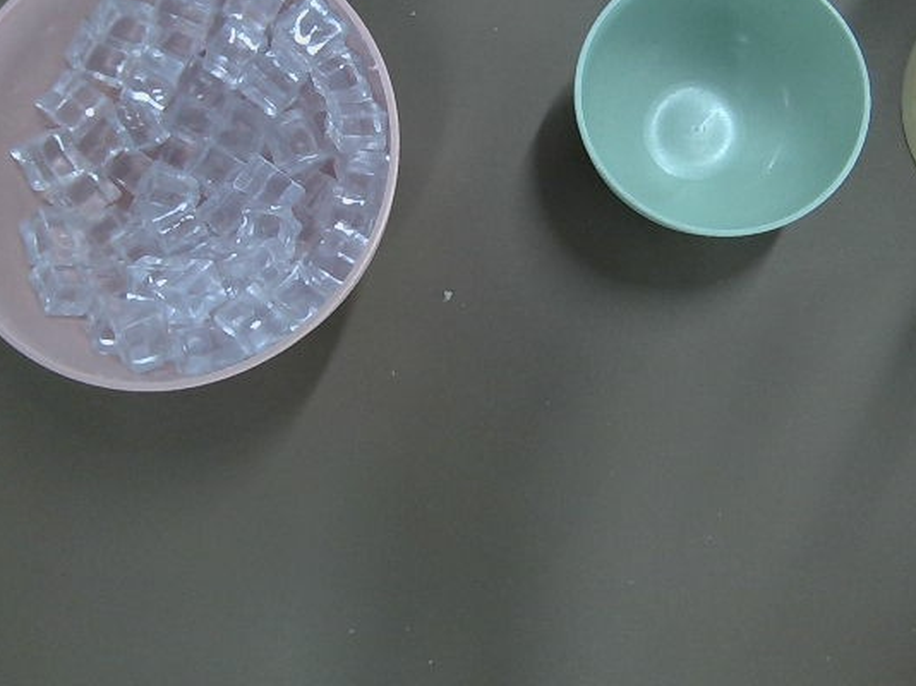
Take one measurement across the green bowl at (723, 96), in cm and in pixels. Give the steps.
True span ≈ 13.4 cm
Opposite edges: (573, 97), (870, 97)
Span in pixels = 870 − 573 = 297 px
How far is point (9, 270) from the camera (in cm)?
35.0
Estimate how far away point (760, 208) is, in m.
0.377
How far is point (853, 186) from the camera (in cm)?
41.1
